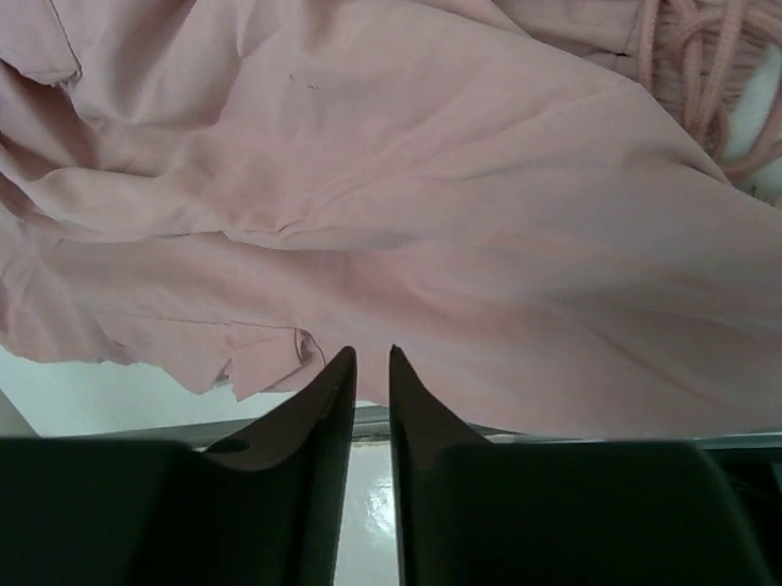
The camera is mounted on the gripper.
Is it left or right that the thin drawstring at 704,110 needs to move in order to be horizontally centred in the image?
left

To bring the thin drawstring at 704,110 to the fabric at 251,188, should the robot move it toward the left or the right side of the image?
left

